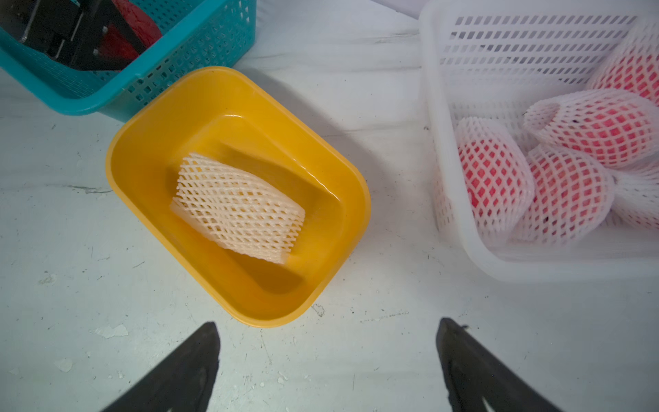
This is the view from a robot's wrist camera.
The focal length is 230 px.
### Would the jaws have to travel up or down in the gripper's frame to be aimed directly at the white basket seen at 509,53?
up

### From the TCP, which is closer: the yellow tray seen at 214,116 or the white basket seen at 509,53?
the yellow tray

